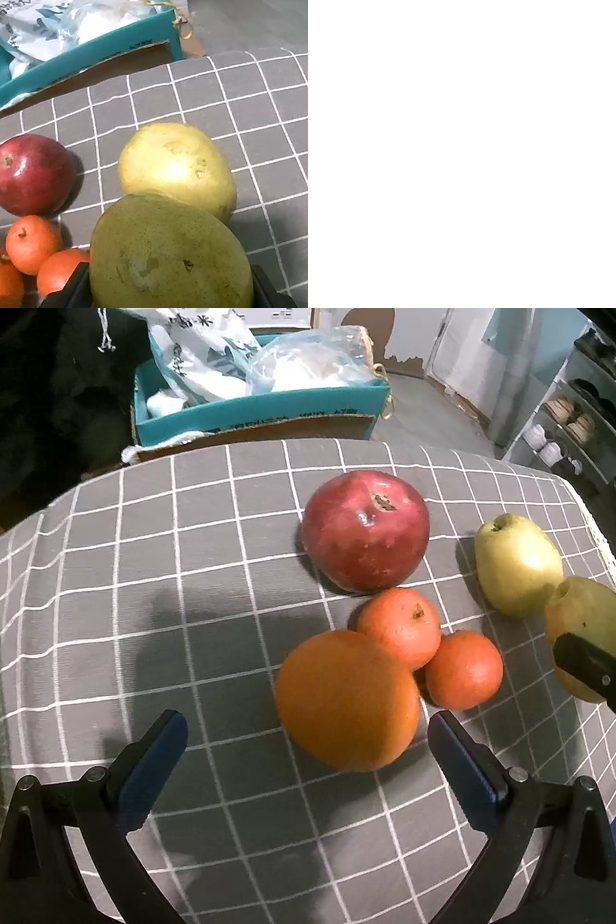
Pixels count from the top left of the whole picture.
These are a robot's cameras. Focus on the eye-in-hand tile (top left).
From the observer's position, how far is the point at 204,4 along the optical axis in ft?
3.883

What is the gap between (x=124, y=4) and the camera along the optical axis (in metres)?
0.421

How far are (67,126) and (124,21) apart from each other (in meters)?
0.272

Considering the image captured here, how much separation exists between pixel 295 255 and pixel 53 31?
0.502 m

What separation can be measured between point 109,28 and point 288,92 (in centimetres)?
33.6

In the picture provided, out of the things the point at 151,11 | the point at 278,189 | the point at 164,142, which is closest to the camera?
the point at 164,142

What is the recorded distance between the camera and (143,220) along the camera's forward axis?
0.297 ft

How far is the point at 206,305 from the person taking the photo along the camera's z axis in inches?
2.82

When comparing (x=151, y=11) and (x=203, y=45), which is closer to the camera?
(x=151, y=11)

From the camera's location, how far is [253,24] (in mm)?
990

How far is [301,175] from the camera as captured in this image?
0.604 feet

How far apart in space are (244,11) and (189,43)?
784 millimetres

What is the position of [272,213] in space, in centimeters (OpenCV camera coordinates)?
(8.6, 4.1, 17.5)

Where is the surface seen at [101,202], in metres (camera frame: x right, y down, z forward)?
(-0.043, 0.039, 0.213)

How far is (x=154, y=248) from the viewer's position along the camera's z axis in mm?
81

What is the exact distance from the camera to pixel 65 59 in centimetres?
39.8

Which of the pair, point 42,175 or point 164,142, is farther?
point 42,175
